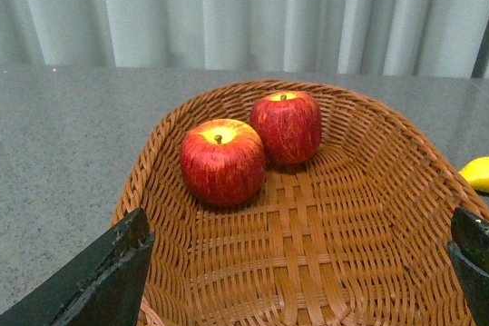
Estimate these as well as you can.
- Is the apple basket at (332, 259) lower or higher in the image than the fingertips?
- Lower
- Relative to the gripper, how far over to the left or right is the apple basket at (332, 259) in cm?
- Right: 4.3 cm
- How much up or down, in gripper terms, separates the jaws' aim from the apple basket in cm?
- Down: 14.1 cm
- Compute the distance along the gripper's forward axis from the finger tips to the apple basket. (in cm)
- 10.7 cm
